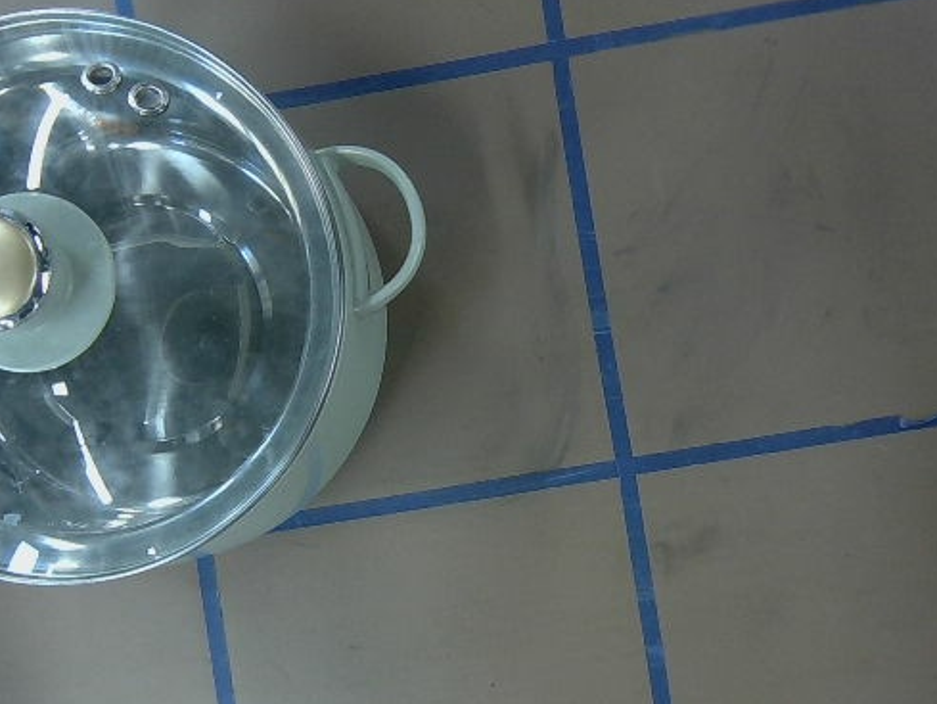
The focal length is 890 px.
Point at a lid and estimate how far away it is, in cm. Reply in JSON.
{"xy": [94, 275], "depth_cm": 33.7}
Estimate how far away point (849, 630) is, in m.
0.489
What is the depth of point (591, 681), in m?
0.495
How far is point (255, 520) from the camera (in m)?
0.437
